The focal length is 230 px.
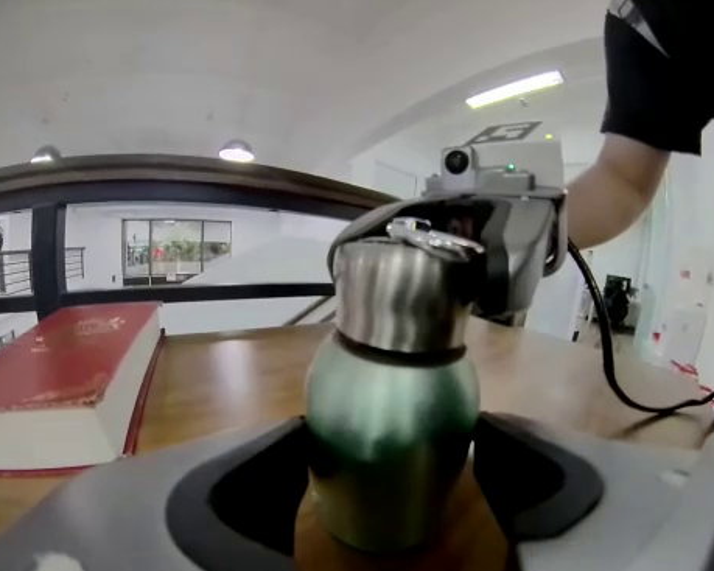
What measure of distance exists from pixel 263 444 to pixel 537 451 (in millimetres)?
95

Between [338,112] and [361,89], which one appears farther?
[338,112]

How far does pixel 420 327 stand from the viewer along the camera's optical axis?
7.9 cm

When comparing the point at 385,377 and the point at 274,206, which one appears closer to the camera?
the point at 385,377

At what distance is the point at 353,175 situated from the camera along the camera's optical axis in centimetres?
296.3

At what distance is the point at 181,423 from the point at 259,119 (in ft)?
15.152

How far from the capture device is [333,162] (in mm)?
3188

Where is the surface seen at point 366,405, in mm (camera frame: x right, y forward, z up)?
(3, 77, -43)

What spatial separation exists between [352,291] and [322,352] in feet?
0.095

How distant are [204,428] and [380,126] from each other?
267.7 centimetres

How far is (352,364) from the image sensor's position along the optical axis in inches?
3.25

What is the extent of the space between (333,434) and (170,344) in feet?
1.043

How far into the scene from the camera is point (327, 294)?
0.529 meters

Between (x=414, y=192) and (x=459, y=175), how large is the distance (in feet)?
12.689

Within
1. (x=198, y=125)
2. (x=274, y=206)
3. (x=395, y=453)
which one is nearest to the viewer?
(x=395, y=453)

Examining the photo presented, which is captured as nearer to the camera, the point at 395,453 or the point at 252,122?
the point at 395,453

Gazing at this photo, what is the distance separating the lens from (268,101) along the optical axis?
10.127 feet

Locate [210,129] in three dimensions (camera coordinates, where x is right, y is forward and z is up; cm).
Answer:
(-254.5, 339.0, 268.6)

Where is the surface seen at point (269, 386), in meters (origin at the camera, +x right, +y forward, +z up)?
(-0.085, 0.208, -0.095)

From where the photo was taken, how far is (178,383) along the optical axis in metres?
0.193

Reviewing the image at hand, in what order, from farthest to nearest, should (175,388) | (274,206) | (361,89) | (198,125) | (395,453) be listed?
1. (198,125)
2. (361,89)
3. (274,206)
4. (175,388)
5. (395,453)

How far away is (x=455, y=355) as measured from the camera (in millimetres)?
83

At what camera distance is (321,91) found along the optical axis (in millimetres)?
2977
